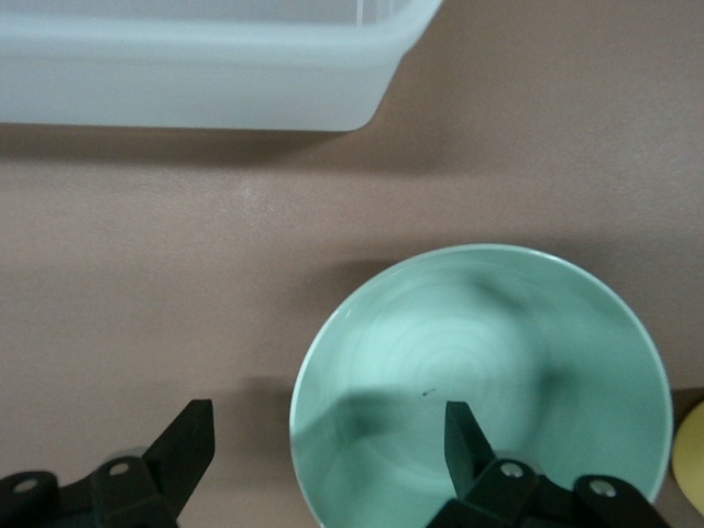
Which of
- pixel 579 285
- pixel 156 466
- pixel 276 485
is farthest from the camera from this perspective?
pixel 276 485

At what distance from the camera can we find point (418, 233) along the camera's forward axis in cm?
17.3

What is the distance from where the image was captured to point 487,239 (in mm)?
173

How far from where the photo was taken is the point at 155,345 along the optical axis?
0.584 ft

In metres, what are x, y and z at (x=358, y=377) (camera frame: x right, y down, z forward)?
(0.001, 0.045, 0.177)

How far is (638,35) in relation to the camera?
16.5cm

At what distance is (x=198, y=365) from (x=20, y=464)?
91mm

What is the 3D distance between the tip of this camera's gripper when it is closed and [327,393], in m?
0.01

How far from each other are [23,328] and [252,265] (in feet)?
0.33

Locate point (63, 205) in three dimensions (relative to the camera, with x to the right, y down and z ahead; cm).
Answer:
(-11.8, -2.6, 17.1)

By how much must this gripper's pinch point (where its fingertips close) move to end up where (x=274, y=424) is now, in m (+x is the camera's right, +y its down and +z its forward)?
(-0.024, 0.004, 0.017)

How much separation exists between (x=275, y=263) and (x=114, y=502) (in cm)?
10.0

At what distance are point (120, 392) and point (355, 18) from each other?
18.1 centimetres

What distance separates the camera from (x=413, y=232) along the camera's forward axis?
17.3 centimetres

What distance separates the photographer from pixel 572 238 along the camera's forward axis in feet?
0.57

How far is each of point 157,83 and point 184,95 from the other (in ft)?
0.04

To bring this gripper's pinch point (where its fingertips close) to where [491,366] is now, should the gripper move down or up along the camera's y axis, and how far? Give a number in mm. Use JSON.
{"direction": "up", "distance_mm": 21}

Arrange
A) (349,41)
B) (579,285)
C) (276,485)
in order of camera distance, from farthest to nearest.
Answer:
(276,485)
(579,285)
(349,41)

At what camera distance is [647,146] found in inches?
6.64

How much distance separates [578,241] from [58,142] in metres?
0.21

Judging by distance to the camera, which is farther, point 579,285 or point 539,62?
point 539,62

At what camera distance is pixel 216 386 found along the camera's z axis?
179 mm

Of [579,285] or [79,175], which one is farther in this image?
[79,175]

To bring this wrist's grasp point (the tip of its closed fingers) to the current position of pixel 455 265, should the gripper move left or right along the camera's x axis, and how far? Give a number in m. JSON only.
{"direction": "right", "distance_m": 0.048}

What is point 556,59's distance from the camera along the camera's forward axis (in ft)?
0.54

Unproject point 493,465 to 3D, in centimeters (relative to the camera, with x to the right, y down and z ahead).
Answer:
(3.5, 5.1, 10.9)

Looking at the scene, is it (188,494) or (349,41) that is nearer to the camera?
(349,41)
